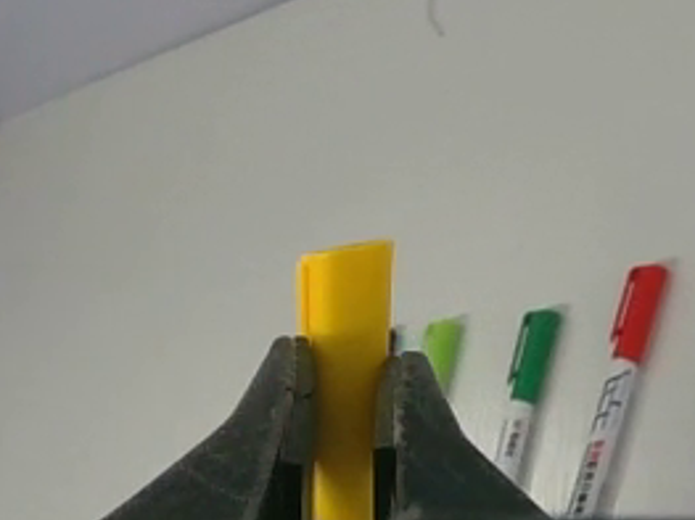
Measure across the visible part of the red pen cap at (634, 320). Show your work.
Actual size ≈ 4.0 cm
Opposite edges: (623, 356), (653, 264)
Apparent size = √((653 − 623)² + (356 − 264)²) = 97 px
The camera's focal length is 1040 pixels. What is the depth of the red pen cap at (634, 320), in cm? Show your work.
Depth = focal length × actual size / apparent size = 1040 × 4.0 / 97 = 42.9 cm
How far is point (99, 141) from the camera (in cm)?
76.0
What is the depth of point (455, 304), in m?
0.48
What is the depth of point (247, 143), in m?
0.64
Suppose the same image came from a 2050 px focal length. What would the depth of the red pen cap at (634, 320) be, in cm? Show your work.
Depth = focal length × actual size / apparent size = 2050 × 4.0 / 97 = 84.5 cm
